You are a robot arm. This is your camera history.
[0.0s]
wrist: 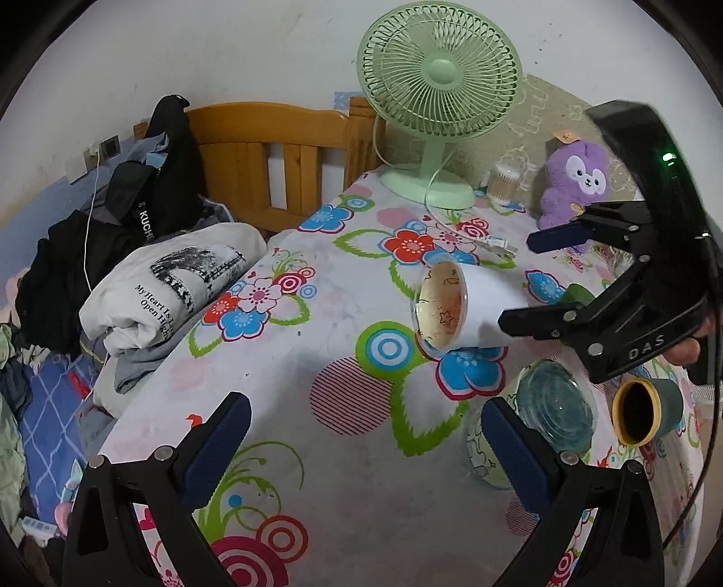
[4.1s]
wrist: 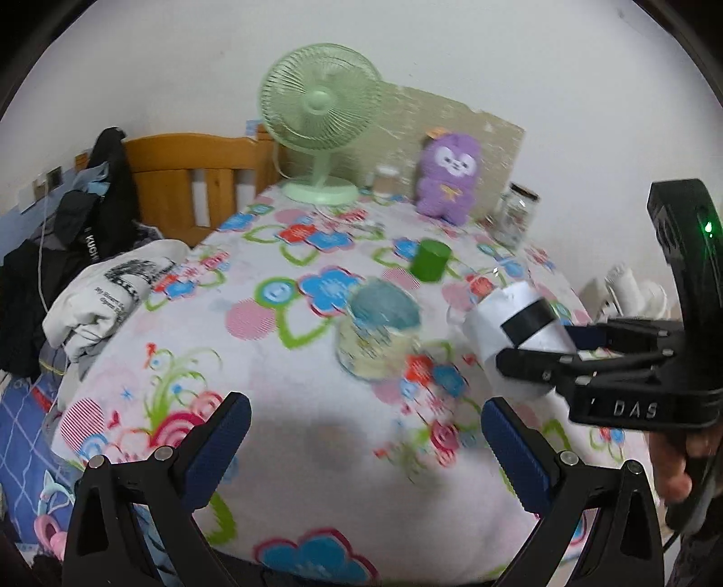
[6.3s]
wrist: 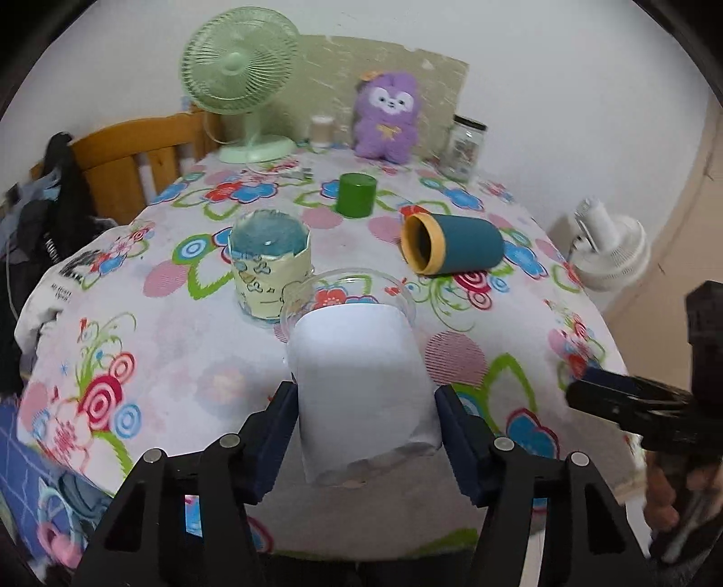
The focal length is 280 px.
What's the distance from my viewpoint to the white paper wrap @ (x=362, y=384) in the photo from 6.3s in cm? Around 10.5 centimetres
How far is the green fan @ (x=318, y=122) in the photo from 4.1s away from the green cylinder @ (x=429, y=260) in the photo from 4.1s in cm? Around 30.1 centimetres
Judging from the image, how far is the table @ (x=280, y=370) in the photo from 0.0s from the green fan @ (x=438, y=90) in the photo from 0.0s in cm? Around 35.4 centimetres
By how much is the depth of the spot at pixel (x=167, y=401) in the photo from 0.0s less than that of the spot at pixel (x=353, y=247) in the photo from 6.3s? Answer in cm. 13.9 centimetres
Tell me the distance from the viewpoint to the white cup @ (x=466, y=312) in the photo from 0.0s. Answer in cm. Around 17.6 centimetres
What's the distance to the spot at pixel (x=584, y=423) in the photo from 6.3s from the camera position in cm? Around 18.8 centimetres
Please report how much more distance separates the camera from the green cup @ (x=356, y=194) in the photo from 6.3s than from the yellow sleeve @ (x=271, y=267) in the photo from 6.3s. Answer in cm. Around 14.6 centimetres
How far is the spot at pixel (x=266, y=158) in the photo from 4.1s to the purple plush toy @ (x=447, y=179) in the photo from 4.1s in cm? Around 42.9 centimetres
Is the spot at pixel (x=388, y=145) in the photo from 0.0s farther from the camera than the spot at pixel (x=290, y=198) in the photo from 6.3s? Yep
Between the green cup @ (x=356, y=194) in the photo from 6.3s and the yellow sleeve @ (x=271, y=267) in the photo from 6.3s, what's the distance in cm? Around 19.4 centimetres
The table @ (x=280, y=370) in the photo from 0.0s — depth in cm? Around 19.4 centimetres
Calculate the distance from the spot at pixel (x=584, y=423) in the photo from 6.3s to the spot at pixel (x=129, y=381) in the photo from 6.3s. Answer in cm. Around 40.2 centimetres
